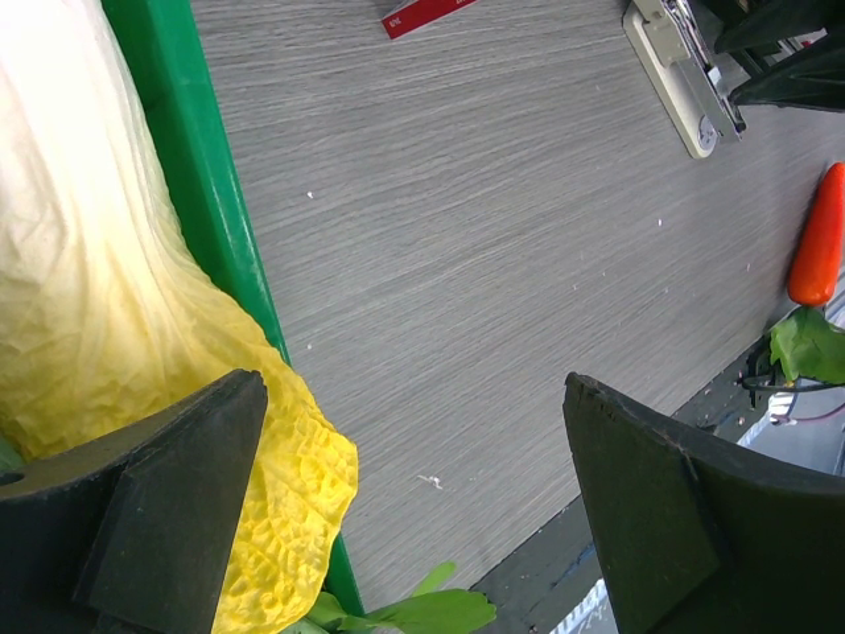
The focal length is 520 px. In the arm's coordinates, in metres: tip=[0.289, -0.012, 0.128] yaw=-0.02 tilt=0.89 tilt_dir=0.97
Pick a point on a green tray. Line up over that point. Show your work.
Green tray: at (156, 33)
Spot straight below the gripper: (271, 323)
Gap right in the image: about -0.053 m
Gap up in the image: about 0.098 m
Image right, in the arm's axes = (cos(yaw), sin(yaw)) = (cos(-0.02), sin(-0.02)) = (1.000, -0.020)
Image up, in the arm's axes = (-sin(yaw), cos(yaw)) = (0.020, 1.000)
Move = gap right * image right + gap up * image up = -0.053 * (1.000, -0.020) + 0.098 * (0.020, 1.000) = (-0.051, 0.099) m
Target = tip + move = (0.289, -0.012) + (-0.051, 0.099) = (0.238, 0.087) m
Distance to move = sqrt((-0.051)^2 + 0.099^2) = 0.111 m
Lined up to begin with (within 0.02 m)? 0.111 >= 0.02, so no
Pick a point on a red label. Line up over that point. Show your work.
Red label: at (400, 23)
Spot straight below the gripper: (271, 323)
Gap right in the image: about 0.060 m
Gap up in the image: about 0.139 m
Image right, in the arm's axes = (cos(yaw), sin(yaw)) = (cos(-0.02), sin(-0.02)) = (1.000, -0.020)
Image up, in the arm's axes = (-sin(yaw), cos(yaw)) = (0.020, 1.000)
Move = gap right * image right + gap up * image up = 0.060 * (1.000, -0.020) + 0.139 * (0.020, 1.000) = (0.063, 0.138) m
Target = tip + move = (0.289, -0.012) + (0.063, 0.138) = (0.352, 0.126) m
Distance to move = sqrt(0.063^2 + 0.138^2) = 0.152 m
Lined up to begin with (within 0.02 m)? 0.152 >= 0.02, so no
